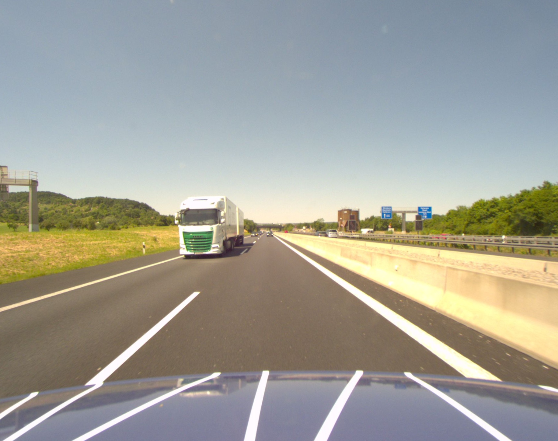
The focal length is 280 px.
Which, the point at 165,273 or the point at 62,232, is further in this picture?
the point at 62,232

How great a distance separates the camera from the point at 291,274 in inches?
410

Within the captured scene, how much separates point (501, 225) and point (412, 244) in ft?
160

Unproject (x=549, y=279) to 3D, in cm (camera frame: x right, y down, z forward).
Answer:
(540, 120, 579)

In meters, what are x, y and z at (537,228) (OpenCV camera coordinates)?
(48.86, 1.66, 55.19)

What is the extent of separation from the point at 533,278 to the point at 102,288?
1102cm

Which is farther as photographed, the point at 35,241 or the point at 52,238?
the point at 52,238

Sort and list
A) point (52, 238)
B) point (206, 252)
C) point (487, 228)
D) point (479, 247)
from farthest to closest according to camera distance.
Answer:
point (487, 228) → point (479, 247) → point (52, 238) → point (206, 252)

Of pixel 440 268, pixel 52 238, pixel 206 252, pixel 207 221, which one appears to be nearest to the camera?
pixel 440 268

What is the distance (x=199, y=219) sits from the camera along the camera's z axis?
18.4 meters

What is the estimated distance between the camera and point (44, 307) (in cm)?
625

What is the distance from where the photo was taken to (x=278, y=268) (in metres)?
12.0

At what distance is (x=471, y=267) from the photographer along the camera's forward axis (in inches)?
301

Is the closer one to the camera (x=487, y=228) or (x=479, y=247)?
(x=479, y=247)

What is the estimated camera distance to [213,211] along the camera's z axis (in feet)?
53.5

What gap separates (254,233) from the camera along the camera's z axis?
78.6m

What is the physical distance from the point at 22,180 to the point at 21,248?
20.4m

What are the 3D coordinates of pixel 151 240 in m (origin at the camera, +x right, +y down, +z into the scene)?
(-16.15, 2.54, 33.99)

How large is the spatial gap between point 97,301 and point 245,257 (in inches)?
425

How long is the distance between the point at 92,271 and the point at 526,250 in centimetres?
3073

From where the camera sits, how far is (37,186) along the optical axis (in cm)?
3152

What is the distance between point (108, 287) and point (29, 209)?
3220 centimetres

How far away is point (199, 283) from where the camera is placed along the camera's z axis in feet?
29.2
